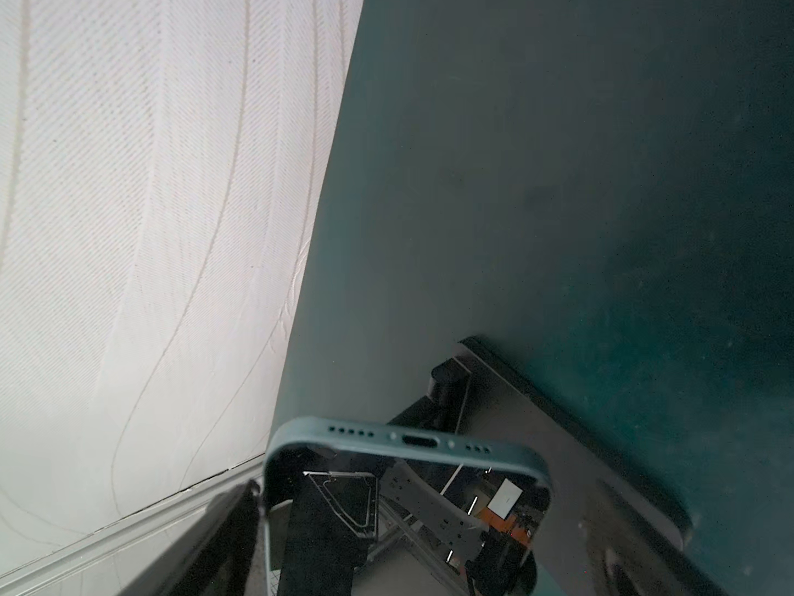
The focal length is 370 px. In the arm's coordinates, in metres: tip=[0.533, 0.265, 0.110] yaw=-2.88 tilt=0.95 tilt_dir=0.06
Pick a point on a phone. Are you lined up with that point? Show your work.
Phone: at (426, 517)
Going straight down, the gripper lands at: (417, 502)
Gap right in the picture ≈ 0.002 m
Gap up in the picture ≈ -0.004 m
Picture right, in the arm's axes = (cos(yaw), sin(yaw)) = (cos(-2.88), sin(-2.88)) = (-0.966, -0.259)
Picture up, in the arm's axes = (-sin(yaw), cos(yaw)) = (0.259, -0.966)
Move = gap right · picture right + gap up · picture up = 0.002 · (-0.966, -0.259) + (-0.004) · (0.259, -0.966) = (-0.003, 0.003) m
New position = tip + move = (0.533, 0.265) + (-0.003, 0.003) = (0.530, 0.268) m
Length of the move = √((-0.003)² + 0.003²) = 0.004 m
Lined up (within 0.02 m)? 0.004 < 0.02, so yes
